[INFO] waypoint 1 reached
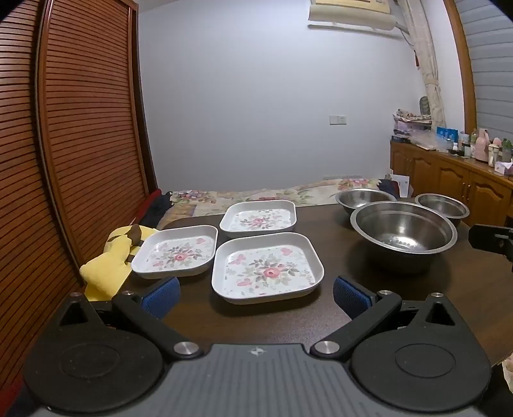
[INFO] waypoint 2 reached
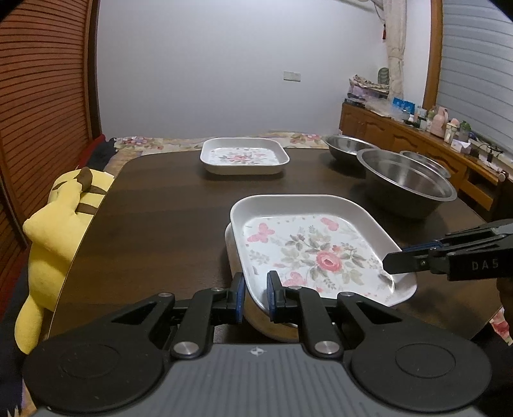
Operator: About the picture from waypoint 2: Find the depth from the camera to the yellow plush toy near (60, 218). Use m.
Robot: Approximately 0.33 metres.
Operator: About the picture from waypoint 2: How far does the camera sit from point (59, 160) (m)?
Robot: About 0.69 metres.
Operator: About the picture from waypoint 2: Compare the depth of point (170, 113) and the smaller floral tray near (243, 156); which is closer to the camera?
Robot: The smaller floral tray near (243, 156) is closest.
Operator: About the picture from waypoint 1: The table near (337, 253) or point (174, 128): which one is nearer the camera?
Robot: The table near (337, 253) is closer.
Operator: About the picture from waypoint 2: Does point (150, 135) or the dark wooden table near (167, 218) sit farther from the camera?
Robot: The farther one is point (150, 135).
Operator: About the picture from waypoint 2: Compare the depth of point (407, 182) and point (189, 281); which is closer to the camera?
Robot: Point (189, 281) is nearer the lens.
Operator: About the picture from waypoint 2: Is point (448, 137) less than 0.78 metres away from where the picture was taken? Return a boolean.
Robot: false
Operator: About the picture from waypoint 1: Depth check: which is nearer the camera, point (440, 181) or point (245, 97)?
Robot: Point (440, 181), I think.
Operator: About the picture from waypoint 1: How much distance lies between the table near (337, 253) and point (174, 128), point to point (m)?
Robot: I get 2.18 metres.
